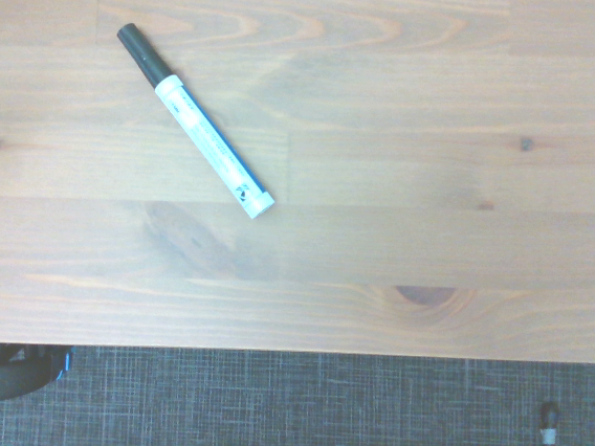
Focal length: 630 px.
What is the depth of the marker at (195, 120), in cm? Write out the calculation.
True size ~ 13.7 cm
Edges: (124, 26), (263, 211)
Size in pixels = sqrt((263 - 124)**2 + (211 - 26)**2) = 231 px
Depth = focal length * true size / size in pixels = 630 * 13.7 / 231 = 37.4 cm
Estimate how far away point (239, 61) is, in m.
0.385
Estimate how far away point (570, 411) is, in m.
1.028
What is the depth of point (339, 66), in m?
0.384
